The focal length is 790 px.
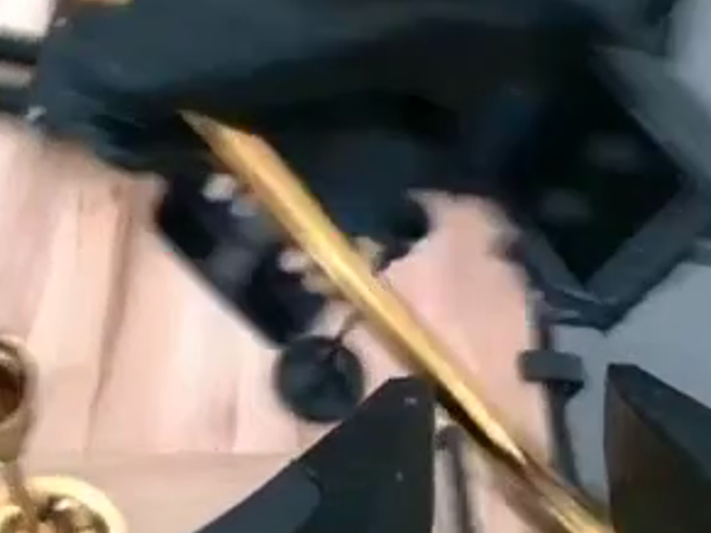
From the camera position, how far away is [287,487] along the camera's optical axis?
0.070 metres

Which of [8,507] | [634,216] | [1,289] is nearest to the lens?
[634,216]

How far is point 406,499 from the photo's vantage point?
3.02 inches

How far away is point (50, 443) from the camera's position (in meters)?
0.368

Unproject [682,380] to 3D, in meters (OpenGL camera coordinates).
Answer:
(0.749, -0.260, -1.729)

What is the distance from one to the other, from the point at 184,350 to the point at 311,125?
16.77 inches

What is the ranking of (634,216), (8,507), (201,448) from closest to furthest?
(634,216)
(8,507)
(201,448)

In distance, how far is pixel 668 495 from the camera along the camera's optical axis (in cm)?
7.9

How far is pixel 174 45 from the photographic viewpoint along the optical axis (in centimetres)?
13.4

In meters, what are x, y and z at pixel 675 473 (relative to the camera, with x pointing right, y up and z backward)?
(0.033, -0.021, -0.077)

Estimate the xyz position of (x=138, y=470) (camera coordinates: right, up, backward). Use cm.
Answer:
(-9.6, -9.2, -36.9)

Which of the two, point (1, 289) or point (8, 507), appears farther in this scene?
point (1, 289)

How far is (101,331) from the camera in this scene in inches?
21.96

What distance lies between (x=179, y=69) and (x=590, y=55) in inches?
3.14

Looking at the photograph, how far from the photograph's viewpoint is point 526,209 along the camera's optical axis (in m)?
0.172

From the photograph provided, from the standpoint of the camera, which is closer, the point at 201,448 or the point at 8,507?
the point at 8,507

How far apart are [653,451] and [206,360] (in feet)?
1.650

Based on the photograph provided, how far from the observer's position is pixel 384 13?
143 mm

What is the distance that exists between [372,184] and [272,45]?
0.152 ft

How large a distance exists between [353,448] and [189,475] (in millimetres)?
312

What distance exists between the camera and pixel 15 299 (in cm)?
55.5

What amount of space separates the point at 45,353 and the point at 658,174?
18.51 inches
